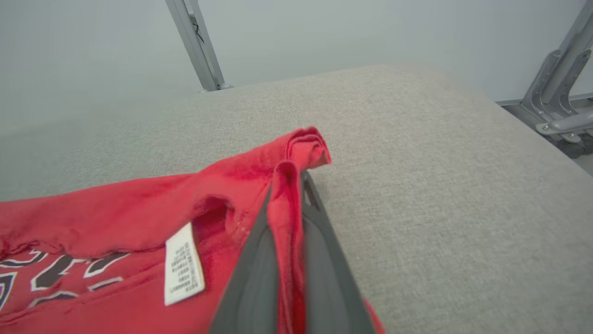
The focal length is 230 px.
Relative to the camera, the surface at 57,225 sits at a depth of 168 mm.
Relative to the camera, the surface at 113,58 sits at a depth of 568 mm.
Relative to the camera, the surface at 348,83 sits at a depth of 321 mm.
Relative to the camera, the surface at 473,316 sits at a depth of 118 mm.
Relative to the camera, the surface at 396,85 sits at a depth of 301 mm.
